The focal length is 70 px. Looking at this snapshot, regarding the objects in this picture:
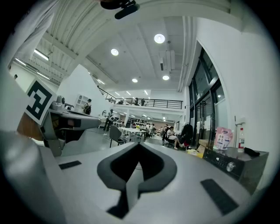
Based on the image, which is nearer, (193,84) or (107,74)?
(193,84)

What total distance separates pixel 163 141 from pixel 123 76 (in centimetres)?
637.8

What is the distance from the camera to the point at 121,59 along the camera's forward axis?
4.044 m

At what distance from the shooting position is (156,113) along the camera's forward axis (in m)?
5.644

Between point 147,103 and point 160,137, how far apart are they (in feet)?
10.545

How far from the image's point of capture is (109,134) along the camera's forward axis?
175.3cm

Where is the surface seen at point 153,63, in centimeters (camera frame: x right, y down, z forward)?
(90.7, -319.3, 390.4)

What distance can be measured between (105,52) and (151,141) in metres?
6.982

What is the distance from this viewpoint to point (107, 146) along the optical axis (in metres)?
2.186

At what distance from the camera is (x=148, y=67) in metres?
4.331

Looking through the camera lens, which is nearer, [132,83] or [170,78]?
[170,78]

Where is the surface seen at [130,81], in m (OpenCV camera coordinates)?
(-1.024, -2.945, 6.249)

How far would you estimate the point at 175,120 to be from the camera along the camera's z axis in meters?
5.555

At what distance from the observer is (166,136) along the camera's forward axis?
3.518 meters

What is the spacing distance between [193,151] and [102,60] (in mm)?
7246

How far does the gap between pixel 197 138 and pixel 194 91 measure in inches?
103.12

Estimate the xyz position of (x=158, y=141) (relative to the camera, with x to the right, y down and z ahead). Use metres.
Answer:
(1.208, 2.059, 4.088)

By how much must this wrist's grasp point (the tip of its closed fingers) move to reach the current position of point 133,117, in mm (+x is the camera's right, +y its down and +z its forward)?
(-668, 632, 6449)

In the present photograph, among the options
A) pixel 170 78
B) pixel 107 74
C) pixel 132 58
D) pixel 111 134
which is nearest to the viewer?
pixel 111 134

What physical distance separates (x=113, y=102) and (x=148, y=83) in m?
4.183

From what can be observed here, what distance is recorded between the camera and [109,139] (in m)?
2.855

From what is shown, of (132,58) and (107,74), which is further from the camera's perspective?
(107,74)

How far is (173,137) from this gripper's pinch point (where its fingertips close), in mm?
3853

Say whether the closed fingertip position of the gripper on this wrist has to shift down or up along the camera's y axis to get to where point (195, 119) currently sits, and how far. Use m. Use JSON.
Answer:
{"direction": "down", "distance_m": 0.409}

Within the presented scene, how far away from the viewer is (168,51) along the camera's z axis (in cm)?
279.4

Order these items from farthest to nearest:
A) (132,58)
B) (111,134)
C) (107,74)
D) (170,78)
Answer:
(107,74) → (170,78) → (132,58) → (111,134)

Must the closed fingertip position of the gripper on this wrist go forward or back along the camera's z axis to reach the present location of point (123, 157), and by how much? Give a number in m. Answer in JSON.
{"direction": "back", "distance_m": 0.037}
